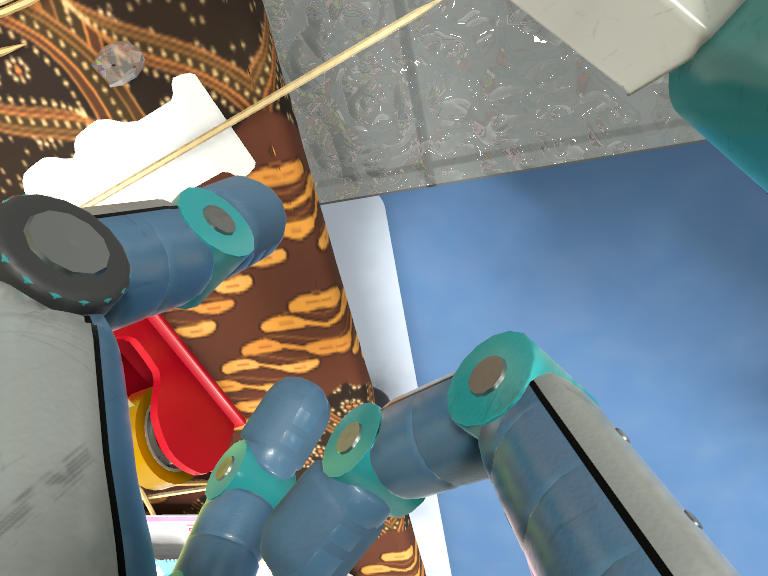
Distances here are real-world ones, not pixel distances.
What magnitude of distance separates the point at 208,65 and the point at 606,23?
243mm

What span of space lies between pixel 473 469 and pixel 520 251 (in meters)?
0.487

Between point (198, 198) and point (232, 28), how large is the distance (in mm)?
146

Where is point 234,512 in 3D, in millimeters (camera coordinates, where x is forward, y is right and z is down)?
(117, -29, 43)

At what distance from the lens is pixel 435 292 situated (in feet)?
1.907

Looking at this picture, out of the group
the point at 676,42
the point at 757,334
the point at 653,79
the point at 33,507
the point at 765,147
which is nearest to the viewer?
the point at 33,507

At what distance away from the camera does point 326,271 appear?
0.266 meters

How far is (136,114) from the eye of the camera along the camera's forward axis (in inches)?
9.10

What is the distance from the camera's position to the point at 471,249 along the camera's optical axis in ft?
1.815

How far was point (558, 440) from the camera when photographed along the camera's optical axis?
63mm

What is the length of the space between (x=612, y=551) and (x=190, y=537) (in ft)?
0.298

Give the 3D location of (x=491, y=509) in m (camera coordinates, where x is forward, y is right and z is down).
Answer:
(0.747, 0.133, 0.274)

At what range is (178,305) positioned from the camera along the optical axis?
8.6cm

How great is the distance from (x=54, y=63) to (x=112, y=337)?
206 millimetres

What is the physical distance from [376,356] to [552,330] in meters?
0.180

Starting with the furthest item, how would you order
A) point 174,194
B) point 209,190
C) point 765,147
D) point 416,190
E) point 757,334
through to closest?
point 757,334 > point 416,190 > point 765,147 > point 174,194 > point 209,190

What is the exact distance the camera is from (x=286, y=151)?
0.236m

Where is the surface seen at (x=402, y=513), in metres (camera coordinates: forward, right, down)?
(0.096, 0.003, 0.036)

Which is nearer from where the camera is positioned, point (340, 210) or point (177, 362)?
point (177, 362)

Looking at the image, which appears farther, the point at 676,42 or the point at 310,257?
the point at 676,42

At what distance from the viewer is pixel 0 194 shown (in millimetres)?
254

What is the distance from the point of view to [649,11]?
331 mm

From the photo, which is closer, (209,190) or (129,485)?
(129,485)
